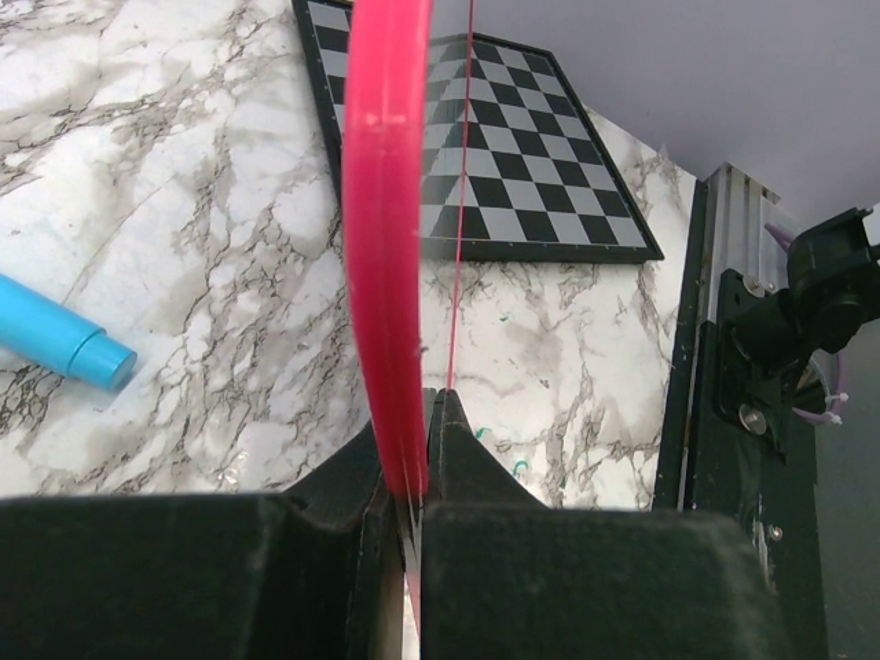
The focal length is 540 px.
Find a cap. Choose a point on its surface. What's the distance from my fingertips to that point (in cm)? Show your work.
Where the fingertips would meet: pixel (420, 404), depth ≈ 14.9 cm
Cap: pixel (102, 360), depth ≈ 27.8 cm
Ahead = object depth − fingertip depth = 27.8 − 14.9 = 12.9 cm
Right of the fingertips ≈ -17.1 cm
Down from the fingertips ≈ -0.6 cm
Distance = √(ahead² + right² + down²) = √(12.9² + (-17.1)² + (-0.6)²) = 21.4 cm
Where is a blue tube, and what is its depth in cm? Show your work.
Position in the image: (37, 329)
Edge pixels: (43, 365), (72, 312)
Span in the image = √((72 − 43)² + (365 − 312)²) = 60 px
Actual span ≈ 3.0 cm
Distance = focal length × actual span ÷ span in the image = 540 × 3.0 ÷ 60 = 27.0 cm
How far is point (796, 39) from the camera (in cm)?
58.6
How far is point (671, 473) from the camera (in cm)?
42.1
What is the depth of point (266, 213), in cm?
39.4
